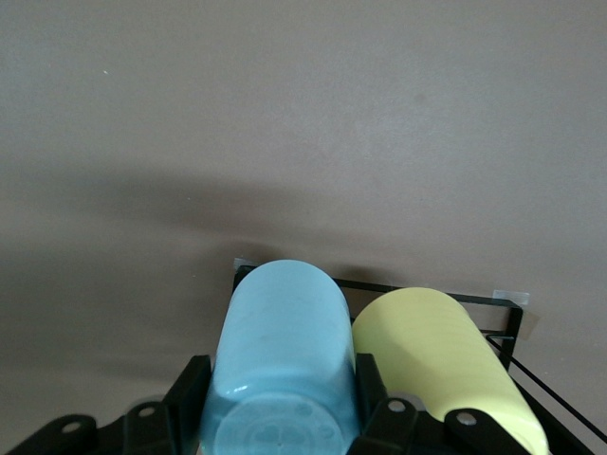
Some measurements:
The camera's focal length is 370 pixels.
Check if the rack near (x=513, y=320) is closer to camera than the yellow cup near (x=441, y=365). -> no
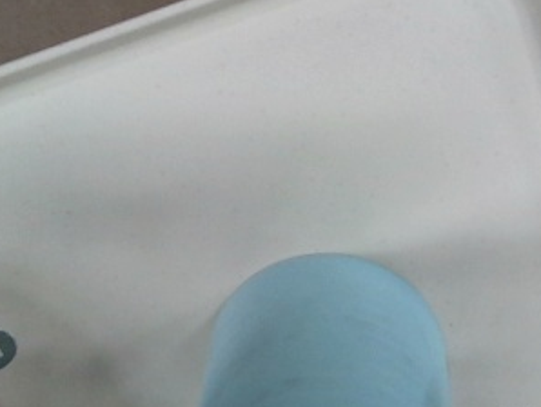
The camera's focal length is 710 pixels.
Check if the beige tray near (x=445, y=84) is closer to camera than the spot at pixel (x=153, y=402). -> yes
